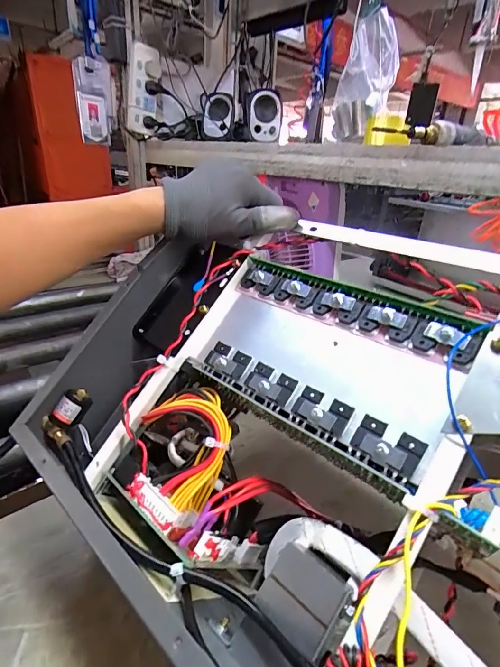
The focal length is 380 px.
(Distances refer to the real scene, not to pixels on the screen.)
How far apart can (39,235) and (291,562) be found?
299mm

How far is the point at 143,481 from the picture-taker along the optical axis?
28.2cm

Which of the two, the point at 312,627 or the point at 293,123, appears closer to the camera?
the point at 312,627

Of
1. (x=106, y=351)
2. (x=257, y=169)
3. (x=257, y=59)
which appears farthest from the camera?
(x=257, y=59)

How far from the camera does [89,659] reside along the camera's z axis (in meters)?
0.295

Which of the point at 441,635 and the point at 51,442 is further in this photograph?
the point at 51,442

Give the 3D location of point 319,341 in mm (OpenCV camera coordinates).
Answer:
(72, 9, 393)

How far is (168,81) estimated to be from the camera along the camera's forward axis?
1.059 m

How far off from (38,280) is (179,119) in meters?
1.010

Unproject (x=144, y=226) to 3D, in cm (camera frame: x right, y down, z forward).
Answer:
(-9.3, -9.4, 33.2)

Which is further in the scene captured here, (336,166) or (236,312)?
(336,166)

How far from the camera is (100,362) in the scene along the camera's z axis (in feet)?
1.320

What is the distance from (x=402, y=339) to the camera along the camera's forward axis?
0.836ft

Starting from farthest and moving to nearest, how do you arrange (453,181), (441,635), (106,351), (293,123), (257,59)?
(293,123) > (257,59) > (453,181) > (106,351) > (441,635)

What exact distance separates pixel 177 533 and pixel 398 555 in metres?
0.140

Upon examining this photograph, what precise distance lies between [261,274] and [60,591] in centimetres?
33.7

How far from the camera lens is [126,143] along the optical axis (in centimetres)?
118.2

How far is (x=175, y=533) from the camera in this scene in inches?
9.90

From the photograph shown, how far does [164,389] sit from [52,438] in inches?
4.05

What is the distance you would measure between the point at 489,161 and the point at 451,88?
1.258 meters

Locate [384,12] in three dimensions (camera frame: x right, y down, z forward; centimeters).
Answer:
(31.7, -75.6, 88.7)

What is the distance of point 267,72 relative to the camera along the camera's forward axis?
55.18 inches

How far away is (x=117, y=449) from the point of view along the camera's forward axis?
1.006 ft
